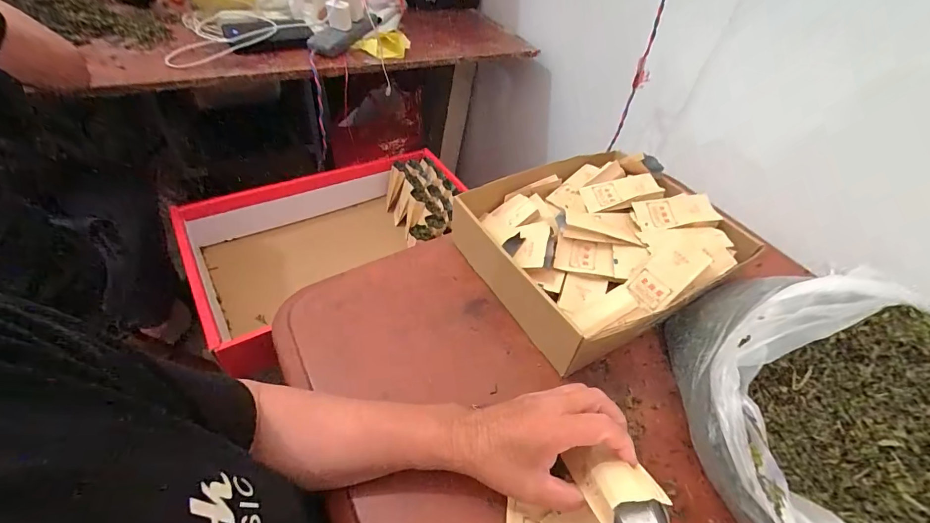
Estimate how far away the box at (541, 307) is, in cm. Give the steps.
Edges: (542, 354), (737, 223)
Physical size ≈ 32.0 cm
Size in the image = √((737 − 542)² + (354 − 223)²) = 235 px
Focal length ≈ 390 px
Depth = focal length × physical size / size in the image = 390 × 32.0 / 235 = 53.1 cm
